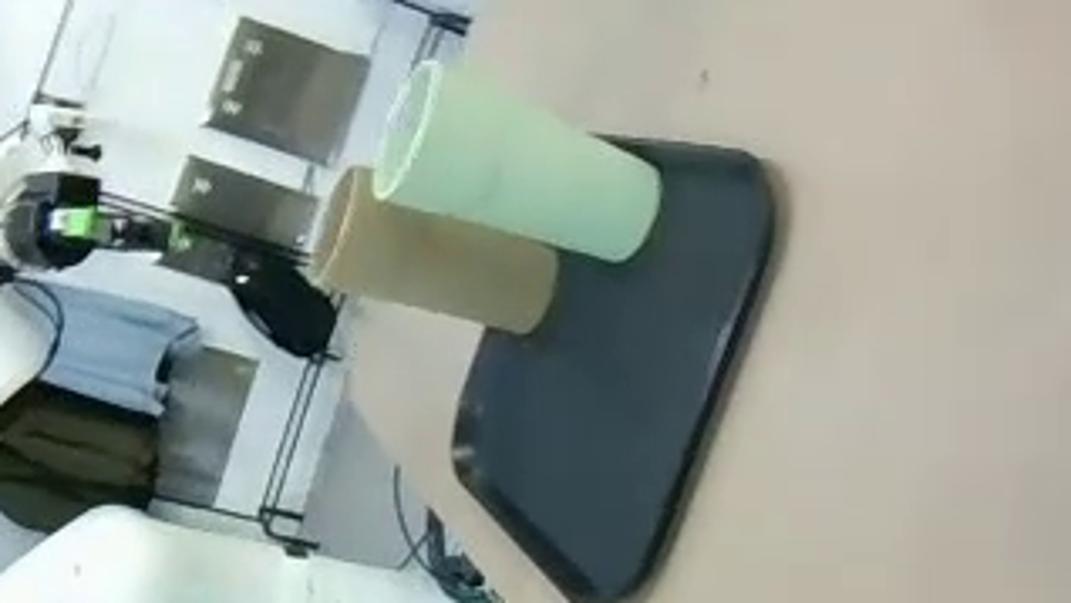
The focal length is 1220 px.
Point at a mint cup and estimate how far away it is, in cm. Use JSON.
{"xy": [486, 156], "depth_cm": 66.2}
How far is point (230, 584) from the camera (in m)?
1.071
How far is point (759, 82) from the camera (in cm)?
66.8
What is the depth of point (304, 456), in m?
4.642
